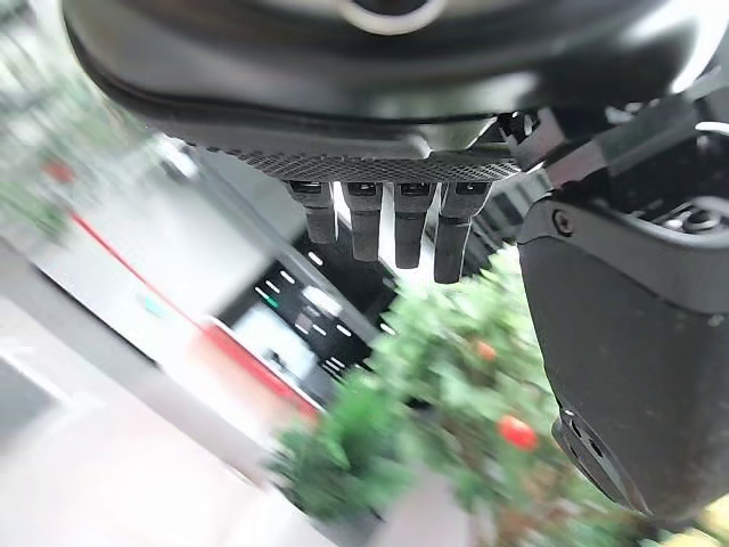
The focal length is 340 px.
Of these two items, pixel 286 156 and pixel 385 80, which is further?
pixel 286 156

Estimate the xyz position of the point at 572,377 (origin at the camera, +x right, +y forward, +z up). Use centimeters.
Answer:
(4.6, 8.4, -2.2)

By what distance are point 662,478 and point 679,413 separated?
0.025 metres

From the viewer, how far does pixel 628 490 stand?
0.288 feet

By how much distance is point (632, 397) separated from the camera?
0.229 ft

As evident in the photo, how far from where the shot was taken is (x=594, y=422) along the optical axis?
0.085m

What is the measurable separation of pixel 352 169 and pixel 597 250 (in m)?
0.055

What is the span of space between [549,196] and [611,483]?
0.266 ft

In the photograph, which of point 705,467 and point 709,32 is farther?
point 705,467

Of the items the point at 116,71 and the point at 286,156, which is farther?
the point at 286,156

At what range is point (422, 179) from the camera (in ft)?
0.289

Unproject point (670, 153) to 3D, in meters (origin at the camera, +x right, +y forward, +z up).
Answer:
(0.044, 0.053, 0.020)

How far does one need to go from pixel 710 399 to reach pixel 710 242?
28 mm

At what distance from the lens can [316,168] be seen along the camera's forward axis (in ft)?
0.278

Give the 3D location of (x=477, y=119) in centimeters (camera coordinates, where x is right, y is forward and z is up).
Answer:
(1.5, 5.2, 2.5)

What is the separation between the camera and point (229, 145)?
6.2cm

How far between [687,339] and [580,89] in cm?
4.1

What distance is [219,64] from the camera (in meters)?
0.047

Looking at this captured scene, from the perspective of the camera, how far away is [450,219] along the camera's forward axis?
6.17 inches

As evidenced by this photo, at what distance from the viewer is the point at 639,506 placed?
87 millimetres
